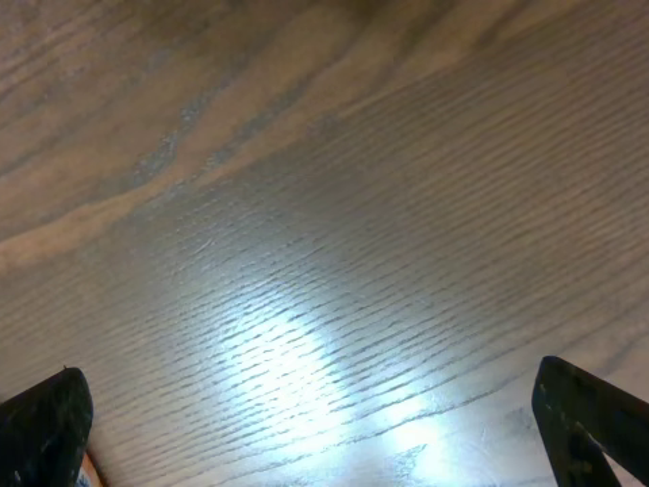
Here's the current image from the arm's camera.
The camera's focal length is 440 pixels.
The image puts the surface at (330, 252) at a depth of 21.5 cm.
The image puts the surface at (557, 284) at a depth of 22.2 cm.
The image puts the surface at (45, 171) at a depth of 20.2 cm.
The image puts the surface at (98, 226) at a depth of 21.0 cm.
